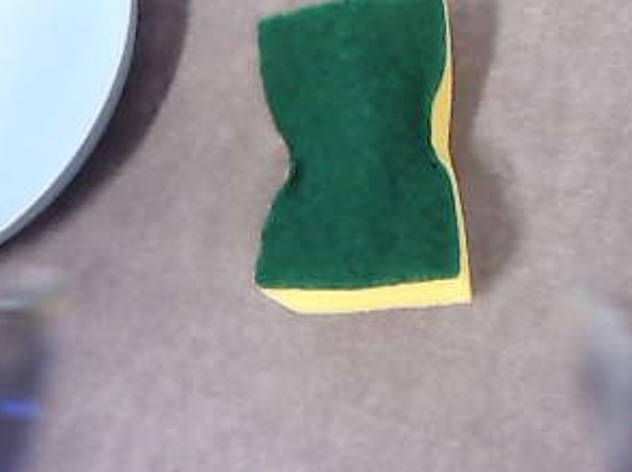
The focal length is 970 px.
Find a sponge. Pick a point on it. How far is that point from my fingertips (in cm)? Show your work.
Where the fingertips would meet: at (316, 303), depth ~ 13.4 cm
Sponge: at (365, 231), depth ~ 30.1 cm
Ahead = object depth - fingertip depth = 30.1 - 13.4 = 16.7 cm
Right of the fingertips ~ 1.5 cm
Down from the fingertips ~ 1.0 cm
Distance = sqrt(ahead**2 + right**2 + down**2) = sqrt(16.7**2 + 1.5**2 + 1.0**2) = 16.8 cm
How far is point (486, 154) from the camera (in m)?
0.335
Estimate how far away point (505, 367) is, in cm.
30.7
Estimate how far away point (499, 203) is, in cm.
32.7
